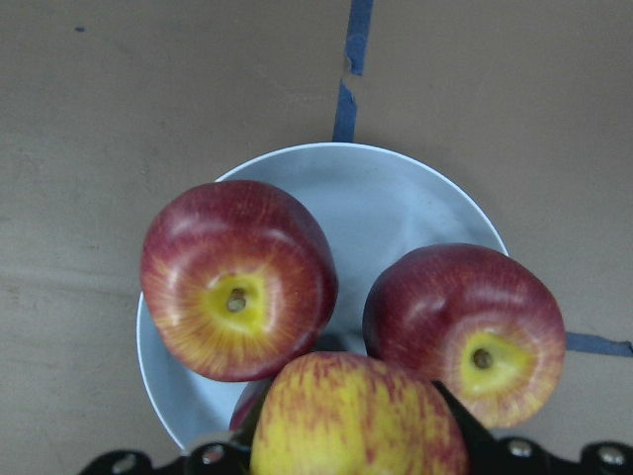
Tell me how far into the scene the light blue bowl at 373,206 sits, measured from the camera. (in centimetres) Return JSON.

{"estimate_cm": 22.0}

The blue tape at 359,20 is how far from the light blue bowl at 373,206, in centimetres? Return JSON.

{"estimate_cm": 8.6}

